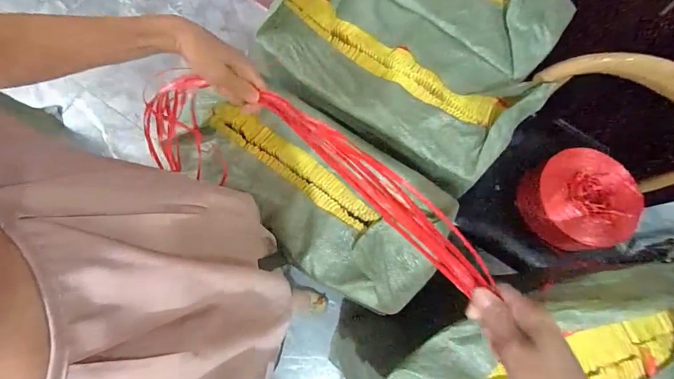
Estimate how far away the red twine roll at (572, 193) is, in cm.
94.1
